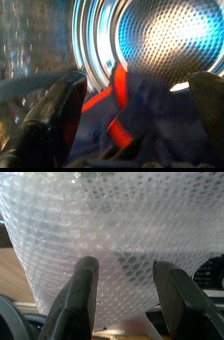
The point at <196, 14> and the point at <211, 109>: which of them is farther from the lens? Use a full sentence. Answer: Depth comparison of the point at <196, 14> and the point at <211, 109>: the farther is the point at <196, 14>.
From where this photo was taken, how far away is the point at <210, 44> in mm? Use a full sentence. Answer: From the look of it, the point at <210, 44> is 433 millimeters from the camera.
Which is the closer of the two, the point at <170, 12> or the point at <102, 72>? Use a full sentence. Answer: Between the point at <102, 72> and the point at <170, 12>, the nearer to the camera turns out to be the point at <170, 12>.
